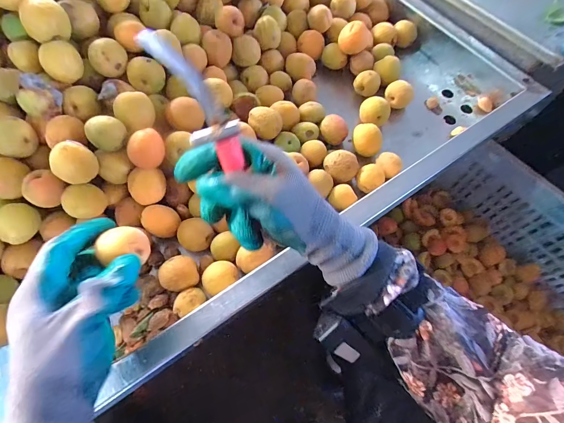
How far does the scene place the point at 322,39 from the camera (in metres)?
0.516

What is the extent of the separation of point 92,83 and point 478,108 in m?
0.547

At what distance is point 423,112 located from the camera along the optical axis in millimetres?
495

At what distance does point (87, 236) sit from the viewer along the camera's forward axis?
260 millimetres

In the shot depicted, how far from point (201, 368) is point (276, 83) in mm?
578

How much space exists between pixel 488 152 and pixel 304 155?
0.413 metres

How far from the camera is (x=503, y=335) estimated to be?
272 millimetres

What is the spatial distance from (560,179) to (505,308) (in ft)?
1.378

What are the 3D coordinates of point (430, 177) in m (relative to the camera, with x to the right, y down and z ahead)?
(0.178, -0.041, 0.382)

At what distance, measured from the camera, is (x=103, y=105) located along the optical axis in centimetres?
38.6

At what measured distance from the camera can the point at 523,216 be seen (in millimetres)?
621

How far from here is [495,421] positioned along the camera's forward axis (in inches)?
9.48

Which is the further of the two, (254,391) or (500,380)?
(254,391)

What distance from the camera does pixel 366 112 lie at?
45.9cm

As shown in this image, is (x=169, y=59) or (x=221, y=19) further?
(x=221, y=19)

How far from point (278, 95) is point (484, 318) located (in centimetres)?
37.5

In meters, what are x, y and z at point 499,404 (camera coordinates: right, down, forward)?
(0.165, 0.147, 0.241)

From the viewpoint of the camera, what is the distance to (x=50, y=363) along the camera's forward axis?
196mm

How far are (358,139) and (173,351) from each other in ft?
1.120

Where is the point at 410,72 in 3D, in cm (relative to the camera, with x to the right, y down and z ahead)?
(22.0, -23.7, 54.4)

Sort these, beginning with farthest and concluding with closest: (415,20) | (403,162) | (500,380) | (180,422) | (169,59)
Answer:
(180,422)
(415,20)
(403,162)
(500,380)
(169,59)

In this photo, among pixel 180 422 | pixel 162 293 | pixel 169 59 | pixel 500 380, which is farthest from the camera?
pixel 180 422
